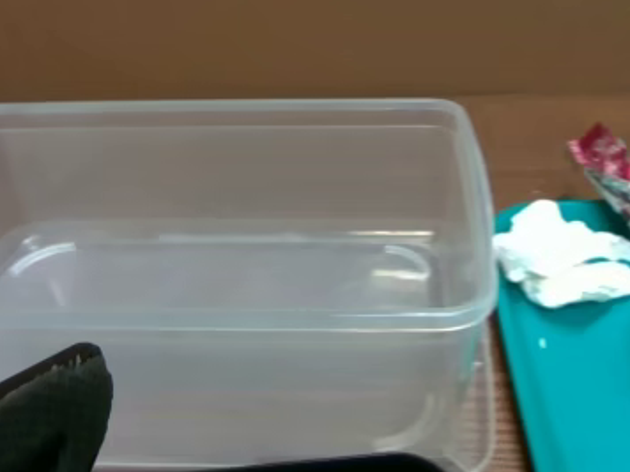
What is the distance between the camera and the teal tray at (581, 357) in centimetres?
about 30.4 cm
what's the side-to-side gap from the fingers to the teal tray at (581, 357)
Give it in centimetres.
right: 10.3 cm
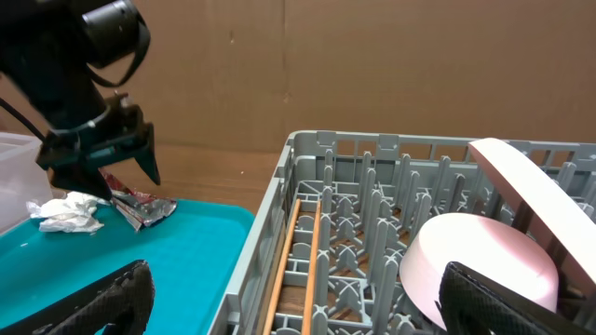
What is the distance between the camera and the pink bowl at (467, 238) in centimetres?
about 25.2 cm
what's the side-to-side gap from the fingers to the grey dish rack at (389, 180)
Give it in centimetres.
right: 14.9 cm
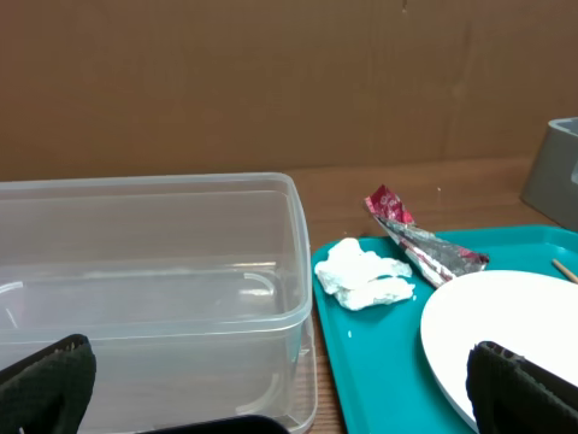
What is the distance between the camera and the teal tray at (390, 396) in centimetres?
about 27.1 cm
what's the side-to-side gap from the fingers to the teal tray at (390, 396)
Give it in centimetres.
right: 7.5 cm
